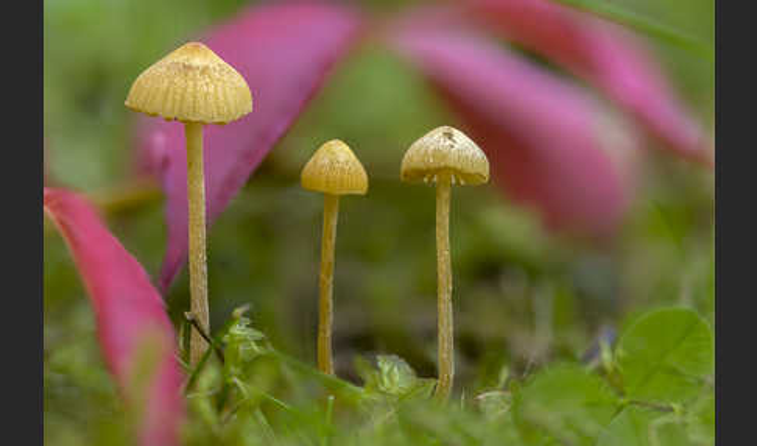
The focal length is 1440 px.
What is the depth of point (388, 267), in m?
0.215
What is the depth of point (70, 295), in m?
0.192
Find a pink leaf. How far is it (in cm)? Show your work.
Pixel: (530, 128)
Edge pixels: (408, 25), (623, 209)
Apparent span = sqrt((623 - 408)^2 + (209 - 25)^2) = 283 px
True span: about 4.4 cm
Distance from the camera = focal length * true span / apparent span = 1440 * 4.4 / 283 = 22.4 cm
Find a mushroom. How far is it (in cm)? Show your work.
Pixel: (193, 105)
Edge pixels: (190, 42), (200, 357)
Apparent span = sqrt((200 - 190)^2 + (357 - 42)^2) = 315 px
True span: about 2.8 cm
Distance from the camera = focal length * true span / apparent span = 1440 * 2.8 / 315 = 12.8 cm
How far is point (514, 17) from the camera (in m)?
0.232
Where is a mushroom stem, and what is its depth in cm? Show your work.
Pixel: (197, 240)
Edge pixels: (193, 122), (200, 359)
Apparent span = sqrt((200 - 193)^2 + (359 - 122)^2) = 237 px
True span: about 2.3 cm
Distance from the camera = focal length * true span / apparent span = 1440 * 2.3 / 237 = 14.0 cm
